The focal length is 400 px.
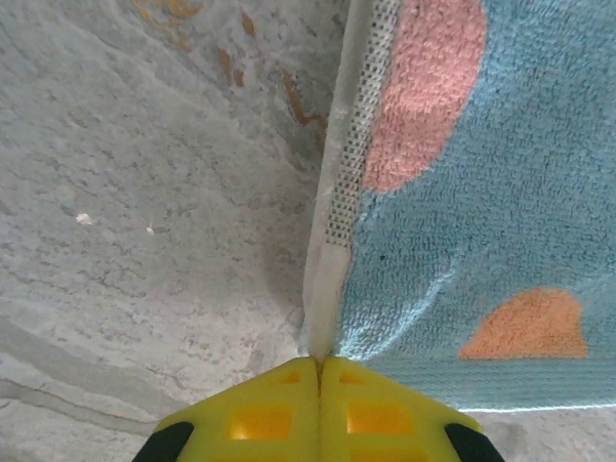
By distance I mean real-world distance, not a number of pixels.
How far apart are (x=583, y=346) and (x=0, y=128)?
0.581 ft

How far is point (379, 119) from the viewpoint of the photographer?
9.5 centimetres

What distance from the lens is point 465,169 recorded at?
103 mm

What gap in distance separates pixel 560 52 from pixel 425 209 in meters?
0.049

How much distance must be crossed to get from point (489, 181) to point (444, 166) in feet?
0.046

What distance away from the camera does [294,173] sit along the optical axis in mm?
100

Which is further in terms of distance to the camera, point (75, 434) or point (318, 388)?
point (75, 434)

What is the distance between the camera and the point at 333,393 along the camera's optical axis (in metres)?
0.073

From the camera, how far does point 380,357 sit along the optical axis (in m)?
0.120

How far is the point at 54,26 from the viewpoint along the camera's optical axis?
81mm

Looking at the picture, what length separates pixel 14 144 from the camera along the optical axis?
8.9 cm

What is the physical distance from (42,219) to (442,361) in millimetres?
118

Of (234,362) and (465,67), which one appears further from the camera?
(234,362)

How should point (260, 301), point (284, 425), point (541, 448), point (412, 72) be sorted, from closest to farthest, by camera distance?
point (284, 425)
point (412, 72)
point (260, 301)
point (541, 448)

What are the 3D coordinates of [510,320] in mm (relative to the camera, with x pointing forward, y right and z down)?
(123, 63, 27)

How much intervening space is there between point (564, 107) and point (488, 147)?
2.2 centimetres

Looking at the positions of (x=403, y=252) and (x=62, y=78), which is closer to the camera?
(x=62, y=78)

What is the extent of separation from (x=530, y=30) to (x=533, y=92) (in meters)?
0.014

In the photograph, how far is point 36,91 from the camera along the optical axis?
0.085 meters

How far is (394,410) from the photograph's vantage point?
0.229 feet

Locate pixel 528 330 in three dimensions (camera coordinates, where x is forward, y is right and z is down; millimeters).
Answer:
(126, 70, 32)

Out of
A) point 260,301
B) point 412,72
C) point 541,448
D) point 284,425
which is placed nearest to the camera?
point 284,425

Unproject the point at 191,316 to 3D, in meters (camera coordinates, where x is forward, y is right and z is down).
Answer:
(0.112, -0.033, 0.024)
